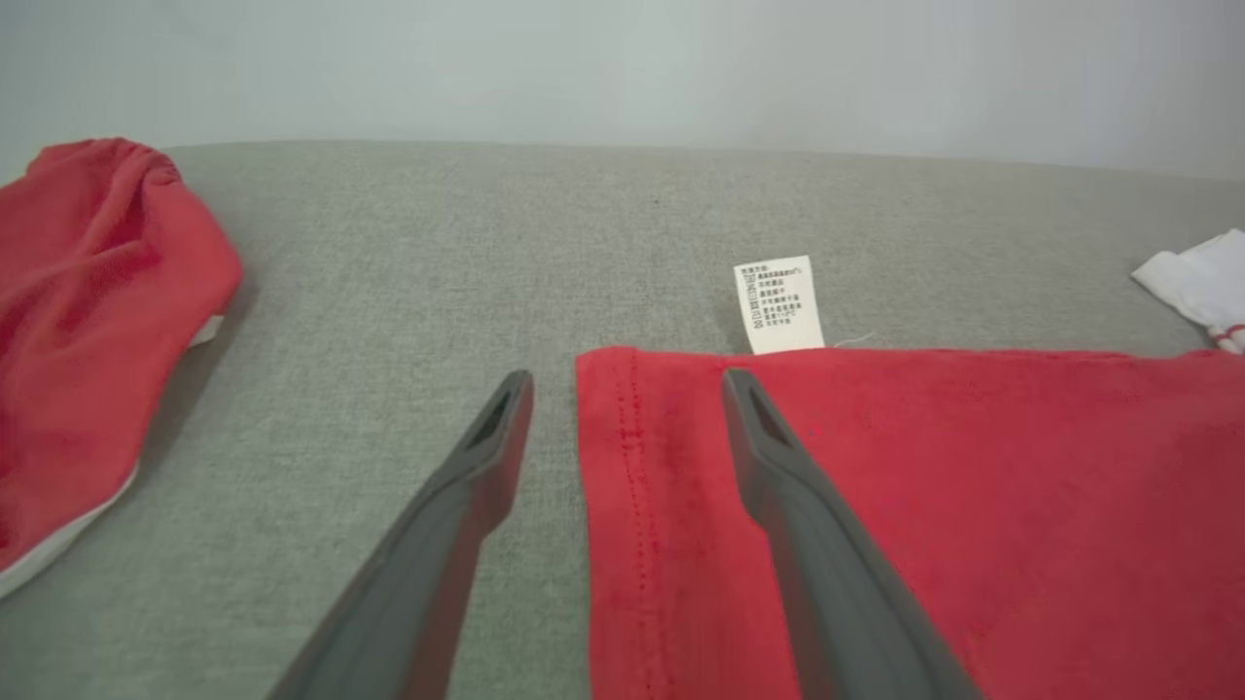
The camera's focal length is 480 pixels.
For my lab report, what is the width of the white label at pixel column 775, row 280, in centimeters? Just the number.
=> 2.4
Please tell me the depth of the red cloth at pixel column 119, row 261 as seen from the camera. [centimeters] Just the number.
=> 14.1
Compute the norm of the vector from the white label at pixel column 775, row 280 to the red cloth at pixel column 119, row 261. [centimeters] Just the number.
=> 20.8
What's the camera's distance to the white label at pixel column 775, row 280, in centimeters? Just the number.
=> 15.6
